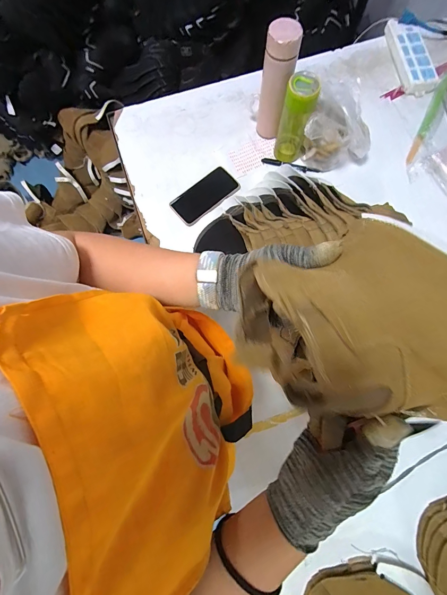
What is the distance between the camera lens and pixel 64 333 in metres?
0.212

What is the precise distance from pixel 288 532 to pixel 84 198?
5.284 ft

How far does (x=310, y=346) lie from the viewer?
16.4 centimetres

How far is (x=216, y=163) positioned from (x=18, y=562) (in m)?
0.774

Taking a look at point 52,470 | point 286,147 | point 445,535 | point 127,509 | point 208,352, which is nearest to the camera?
point 52,470

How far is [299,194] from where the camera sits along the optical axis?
1.839ft

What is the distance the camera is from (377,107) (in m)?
0.803

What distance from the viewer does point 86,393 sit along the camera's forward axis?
0.193 meters

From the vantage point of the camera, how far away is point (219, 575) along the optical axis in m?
0.282

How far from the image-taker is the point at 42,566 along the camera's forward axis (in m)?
0.144

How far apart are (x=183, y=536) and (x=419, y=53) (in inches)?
45.90

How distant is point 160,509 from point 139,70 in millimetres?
1560

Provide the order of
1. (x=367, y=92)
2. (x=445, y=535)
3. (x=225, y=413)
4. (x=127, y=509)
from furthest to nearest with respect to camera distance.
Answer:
(x=367, y=92) → (x=445, y=535) → (x=225, y=413) → (x=127, y=509)

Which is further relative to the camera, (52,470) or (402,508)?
(402,508)

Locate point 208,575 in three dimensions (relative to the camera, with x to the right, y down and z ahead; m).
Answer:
(-0.014, 0.261, 0.284)

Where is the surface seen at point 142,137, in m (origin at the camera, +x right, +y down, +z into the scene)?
(-0.212, -0.416, 0.786)

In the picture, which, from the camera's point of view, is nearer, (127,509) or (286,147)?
(127,509)

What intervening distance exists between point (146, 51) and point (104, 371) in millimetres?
1535

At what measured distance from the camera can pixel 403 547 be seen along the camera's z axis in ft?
1.808

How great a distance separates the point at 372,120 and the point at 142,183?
61.9cm

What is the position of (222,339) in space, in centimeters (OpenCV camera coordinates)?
(-0.1, 6.6, 48.0)

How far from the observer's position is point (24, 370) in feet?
0.566

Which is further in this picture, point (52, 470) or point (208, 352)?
point (208, 352)
